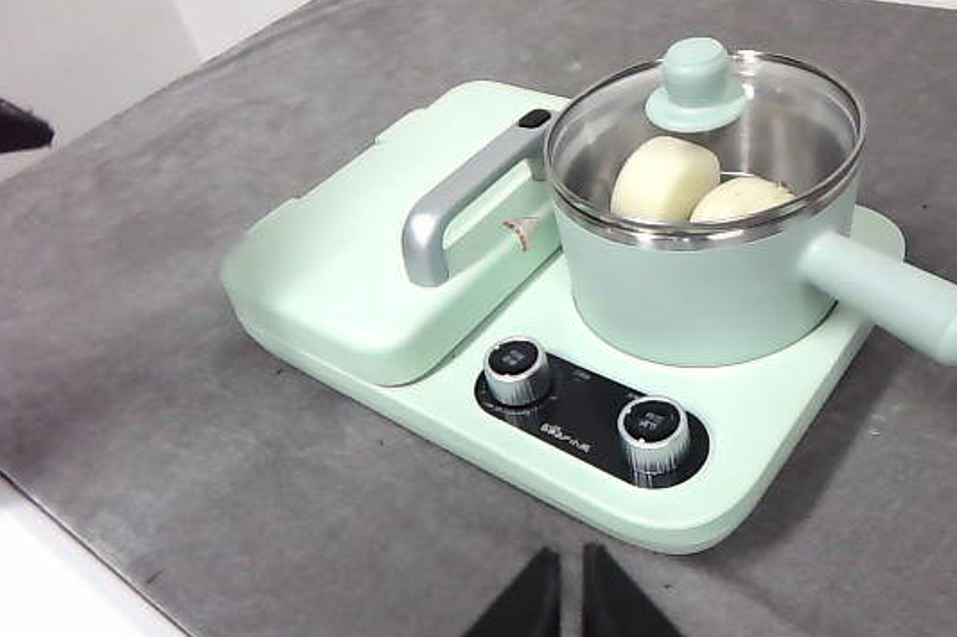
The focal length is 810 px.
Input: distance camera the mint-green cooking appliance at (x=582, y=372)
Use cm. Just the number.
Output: 42.7
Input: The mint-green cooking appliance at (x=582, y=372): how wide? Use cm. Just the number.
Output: 27.9
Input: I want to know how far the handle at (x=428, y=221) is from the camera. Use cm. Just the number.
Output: 43.3
